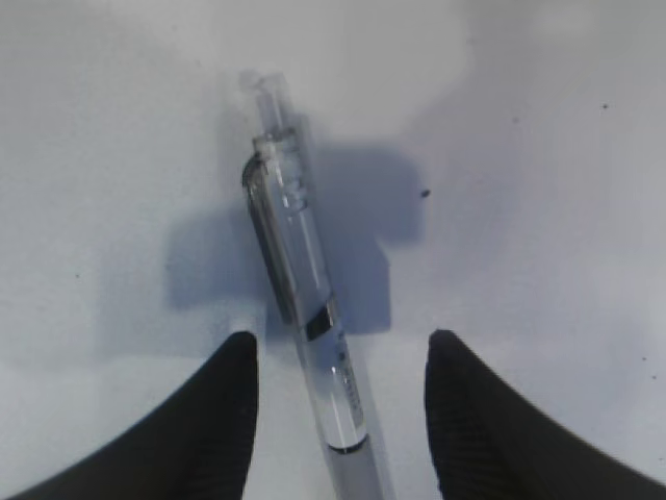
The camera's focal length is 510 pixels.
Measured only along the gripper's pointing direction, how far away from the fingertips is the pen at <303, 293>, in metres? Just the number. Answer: 0.01
